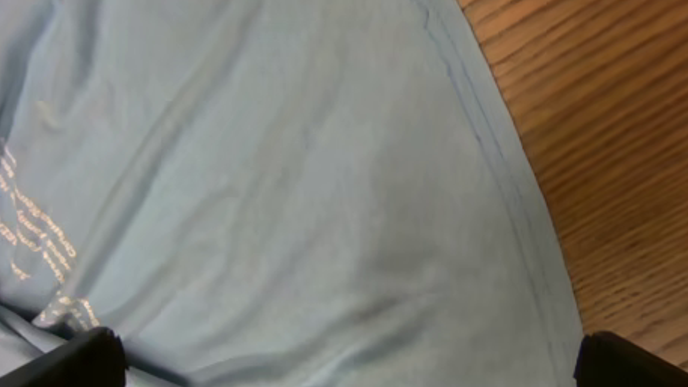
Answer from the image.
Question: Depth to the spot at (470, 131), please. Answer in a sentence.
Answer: I'd estimate 8.0 inches.

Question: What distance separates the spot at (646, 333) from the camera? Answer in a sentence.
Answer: It's about 7.8 inches away.

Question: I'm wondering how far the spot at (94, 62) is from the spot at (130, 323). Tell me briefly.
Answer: Estimated: 5.6 inches.

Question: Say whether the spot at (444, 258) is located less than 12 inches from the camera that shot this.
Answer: Yes

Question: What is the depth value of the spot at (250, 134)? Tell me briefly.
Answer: 9.2 inches.

